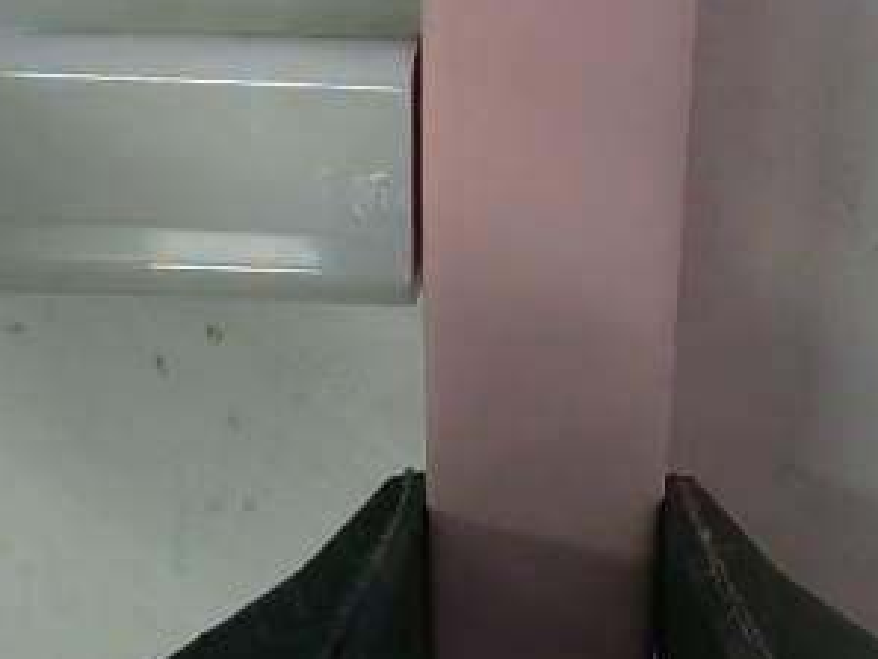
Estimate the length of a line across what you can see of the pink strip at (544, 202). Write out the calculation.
Actual size ≈ 2.6 cm
Edges: (424, 202), (681, 202)
Apparent size = 681 - 424 = 257 px
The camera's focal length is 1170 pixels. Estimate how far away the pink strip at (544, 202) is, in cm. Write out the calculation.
Distance = focal length × actual size / apparent size = 1170 × 2.6 / 257 = 11.8 cm
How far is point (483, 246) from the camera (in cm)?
11.7
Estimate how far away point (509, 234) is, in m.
0.116
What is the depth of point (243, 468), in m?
0.206
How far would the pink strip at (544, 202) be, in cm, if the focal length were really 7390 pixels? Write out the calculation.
Distance = focal length × actual size / apparent size = 7390 × 2.6 / 257 = 74.8 cm
